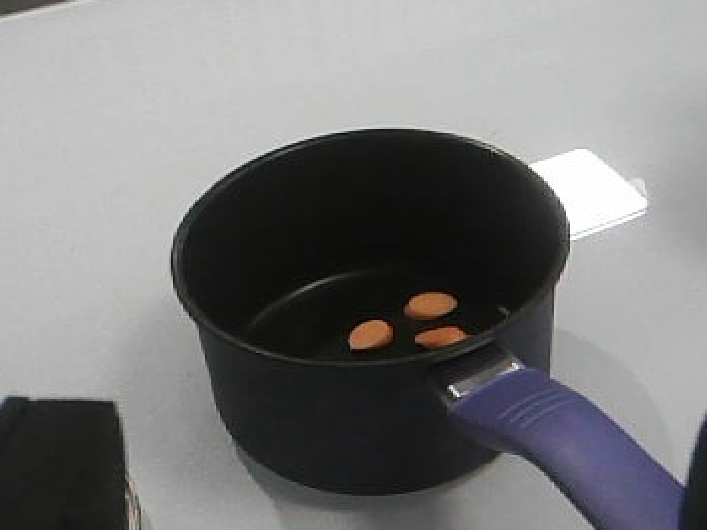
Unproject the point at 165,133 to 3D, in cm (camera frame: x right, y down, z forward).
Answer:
(-12.8, -9.0, 67.1)

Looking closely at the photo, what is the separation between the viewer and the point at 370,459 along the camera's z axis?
391 millimetres

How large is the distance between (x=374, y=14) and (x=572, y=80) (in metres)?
0.20

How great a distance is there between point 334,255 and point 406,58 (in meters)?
0.27

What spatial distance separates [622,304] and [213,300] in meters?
0.20

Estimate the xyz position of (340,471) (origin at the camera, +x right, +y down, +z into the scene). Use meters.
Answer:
(-0.005, 0.084, 0.400)

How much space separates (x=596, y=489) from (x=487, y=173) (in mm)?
201

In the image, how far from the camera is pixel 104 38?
802 mm

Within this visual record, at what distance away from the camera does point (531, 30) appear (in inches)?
29.65

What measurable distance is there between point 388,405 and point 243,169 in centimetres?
15.3

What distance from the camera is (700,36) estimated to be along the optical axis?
28.38 inches

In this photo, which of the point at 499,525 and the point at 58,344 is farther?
the point at 58,344

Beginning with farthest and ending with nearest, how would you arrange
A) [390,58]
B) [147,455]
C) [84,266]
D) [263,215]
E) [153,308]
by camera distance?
[390,58], [84,266], [153,308], [263,215], [147,455]

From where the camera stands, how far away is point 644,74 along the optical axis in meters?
0.68

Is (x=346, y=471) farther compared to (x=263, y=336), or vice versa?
(x=263, y=336)

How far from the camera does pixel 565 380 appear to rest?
0.45 m

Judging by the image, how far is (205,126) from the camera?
26.64 inches

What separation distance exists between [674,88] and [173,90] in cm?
35.8

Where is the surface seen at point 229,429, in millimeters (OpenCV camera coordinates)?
(-55, 73, 440)

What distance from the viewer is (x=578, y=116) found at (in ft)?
2.11

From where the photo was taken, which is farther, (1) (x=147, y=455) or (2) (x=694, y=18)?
(2) (x=694, y=18)

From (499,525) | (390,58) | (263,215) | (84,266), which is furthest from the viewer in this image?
(390,58)

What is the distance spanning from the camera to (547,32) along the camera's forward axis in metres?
0.75
